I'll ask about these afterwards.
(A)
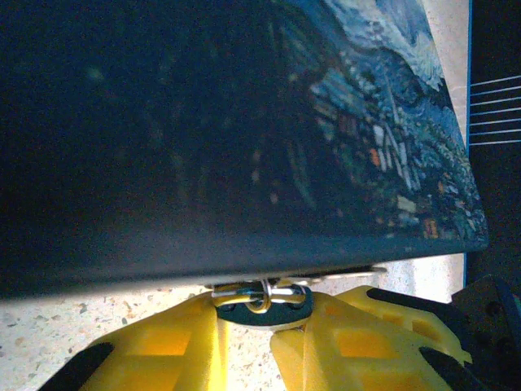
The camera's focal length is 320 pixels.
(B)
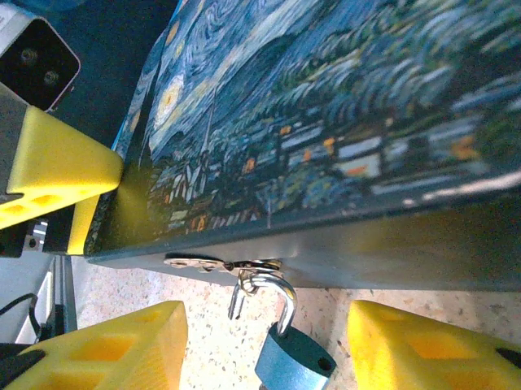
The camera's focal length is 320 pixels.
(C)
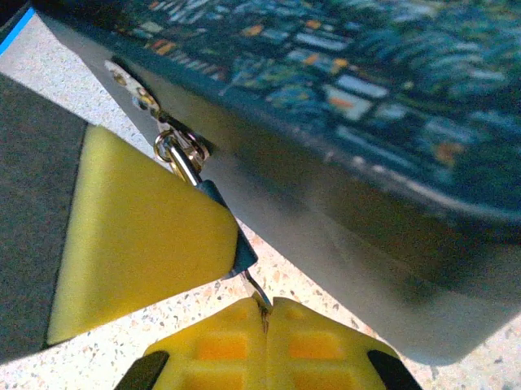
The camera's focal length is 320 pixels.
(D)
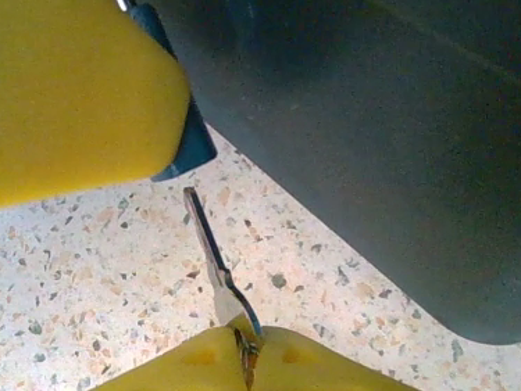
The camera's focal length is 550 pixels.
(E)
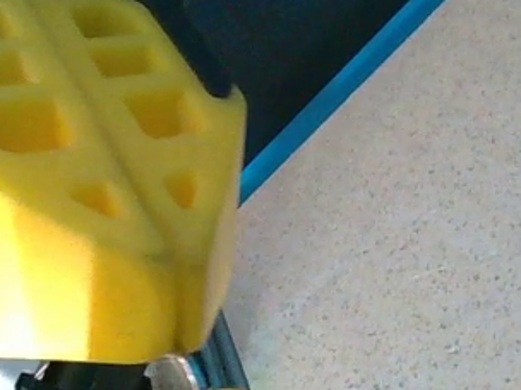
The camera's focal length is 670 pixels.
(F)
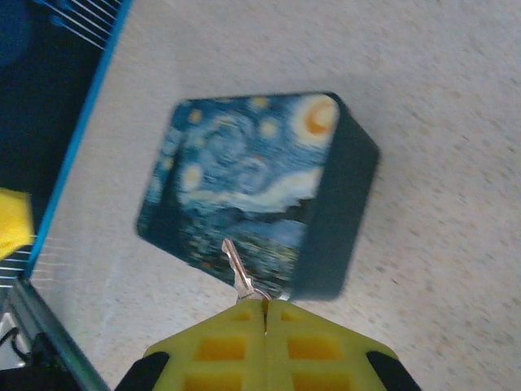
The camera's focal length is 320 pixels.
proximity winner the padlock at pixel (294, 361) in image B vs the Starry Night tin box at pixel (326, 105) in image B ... The Starry Night tin box.
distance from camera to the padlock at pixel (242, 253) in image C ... 8.2 cm.
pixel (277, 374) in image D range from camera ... 7.6 cm.
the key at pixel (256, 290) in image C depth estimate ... 8.9 cm.
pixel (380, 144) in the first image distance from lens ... 7.4 cm.
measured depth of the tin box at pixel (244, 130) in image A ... 4.9 cm.
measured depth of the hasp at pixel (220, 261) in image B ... 8.1 cm.
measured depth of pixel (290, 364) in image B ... 10.0 cm.
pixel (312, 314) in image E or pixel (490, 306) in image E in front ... Pixel (490, 306) in image E.
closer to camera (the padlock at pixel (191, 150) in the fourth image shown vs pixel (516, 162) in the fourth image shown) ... Pixel (516, 162) in the fourth image shown.
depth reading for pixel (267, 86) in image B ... 6.5 cm.
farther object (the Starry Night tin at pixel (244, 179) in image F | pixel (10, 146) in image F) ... Pixel (10, 146) in image F.
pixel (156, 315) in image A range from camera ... 7.6 cm.
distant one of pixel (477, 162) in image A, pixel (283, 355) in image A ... Pixel (477, 162) in image A.
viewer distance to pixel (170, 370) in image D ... 7.7 cm.
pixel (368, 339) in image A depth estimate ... 7.0 cm.
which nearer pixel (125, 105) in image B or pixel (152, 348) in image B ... Pixel (152, 348) in image B.
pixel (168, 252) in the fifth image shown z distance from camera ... 7.8 cm.
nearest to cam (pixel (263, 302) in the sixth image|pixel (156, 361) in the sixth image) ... Pixel (156, 361) in the sixth image.
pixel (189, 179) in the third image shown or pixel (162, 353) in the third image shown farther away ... Pixel (189, 179) in the third image shown.
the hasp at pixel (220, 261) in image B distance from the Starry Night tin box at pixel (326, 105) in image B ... 4.9 cm.
